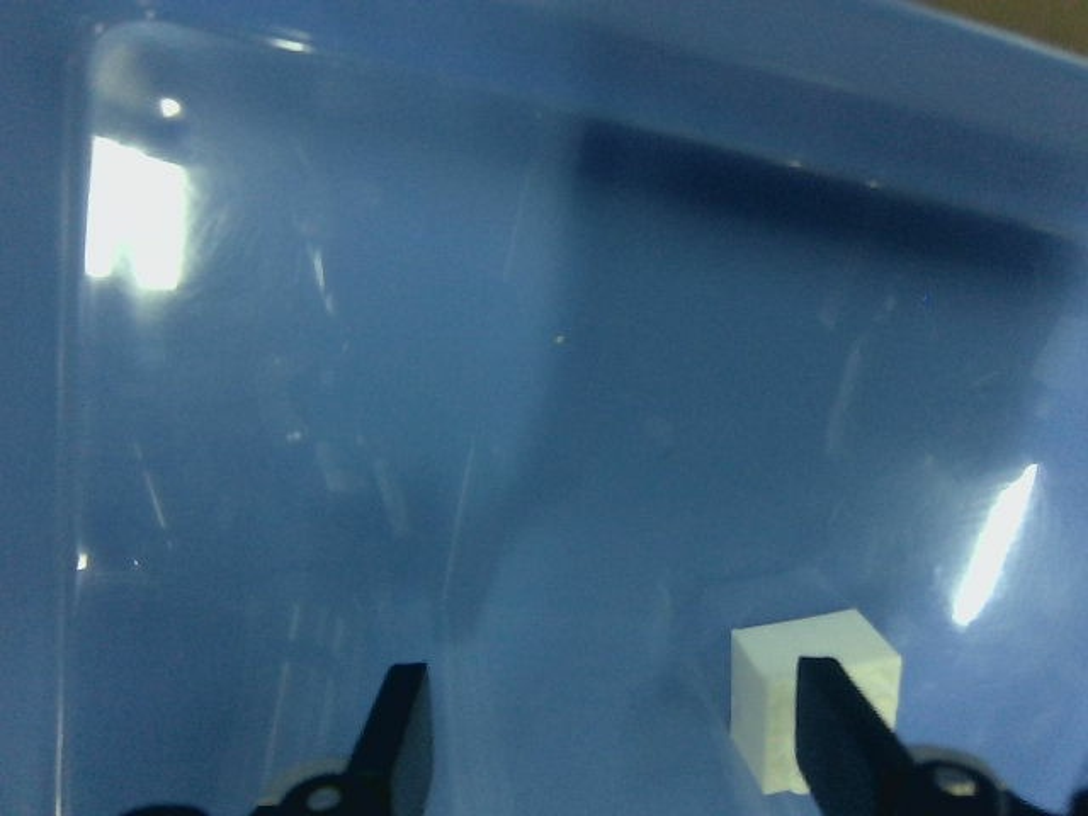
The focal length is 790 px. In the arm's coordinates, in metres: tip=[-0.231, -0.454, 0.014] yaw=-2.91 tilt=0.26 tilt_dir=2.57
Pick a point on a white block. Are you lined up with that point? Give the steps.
White block: at (765, 650)
Spot straight below the gripper: (586, 636)
Offset right in the image: about 0.041 m
Offset up in the image: about -0.005 m
Image right, in the arm's axes = (cos(yaw), sin(yaw)) = (cos(-2.91), sin(-2.91)) = (-0.973, -0.230)
Image up, in the arm's axes = (-sin(yaw), cos(yaw)) = (0.230, -0.973)
Move = offset right * image right + offset up * image up = 0.041 * (-0.973, -0.230) + (-0.005) * (0.230, -0.973) = (-0.041, -0.005) m
New position = tip + move = (-0.231, -0.454) + (-0.041, -0.005) = (-0.272, -0.459) m
Distance to move = sqrt((-0.041)^2 + (-0.005)^2) = 0.041 m
Lined up (within 0.02 m)? 0.041 >= 0.02, so no
